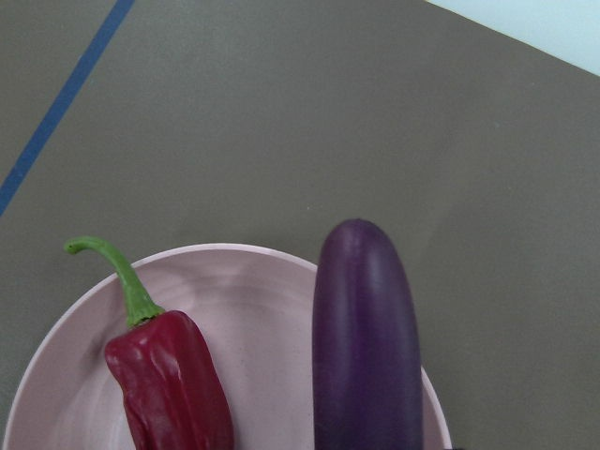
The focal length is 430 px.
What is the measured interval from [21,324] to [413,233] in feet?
0.71

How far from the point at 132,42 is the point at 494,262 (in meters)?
0.23

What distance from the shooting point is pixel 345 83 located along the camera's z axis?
0.23 metres

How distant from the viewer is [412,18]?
0.23 meters

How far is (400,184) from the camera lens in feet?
0.72

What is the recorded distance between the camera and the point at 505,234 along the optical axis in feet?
0.69

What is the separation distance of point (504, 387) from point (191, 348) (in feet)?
0.47

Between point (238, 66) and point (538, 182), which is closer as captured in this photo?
point (538, 182)

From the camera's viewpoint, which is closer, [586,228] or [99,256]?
[586,228]

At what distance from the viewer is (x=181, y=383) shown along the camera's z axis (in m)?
0.18

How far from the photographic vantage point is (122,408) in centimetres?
22.0

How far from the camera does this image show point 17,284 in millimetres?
243

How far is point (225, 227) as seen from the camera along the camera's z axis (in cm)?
23.0

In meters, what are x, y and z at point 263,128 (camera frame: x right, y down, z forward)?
(-0.019, -0.053, 0.235)

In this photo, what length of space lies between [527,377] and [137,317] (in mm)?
179

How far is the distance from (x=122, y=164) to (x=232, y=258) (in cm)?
9.3

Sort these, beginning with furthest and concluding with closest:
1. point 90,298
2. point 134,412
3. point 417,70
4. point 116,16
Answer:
point 116,16, point 417,70, point 90,298, point 134,412

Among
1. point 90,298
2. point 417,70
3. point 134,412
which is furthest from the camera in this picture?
point 417,70

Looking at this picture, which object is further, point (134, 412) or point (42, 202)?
point (42, 202)

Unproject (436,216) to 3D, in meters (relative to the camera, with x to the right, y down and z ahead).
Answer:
(0.068, -0.005, 0.216)

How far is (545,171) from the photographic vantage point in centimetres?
21.2

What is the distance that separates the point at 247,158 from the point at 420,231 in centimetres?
9.8

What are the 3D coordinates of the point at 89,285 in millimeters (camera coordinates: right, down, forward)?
(-114, 32, 236)
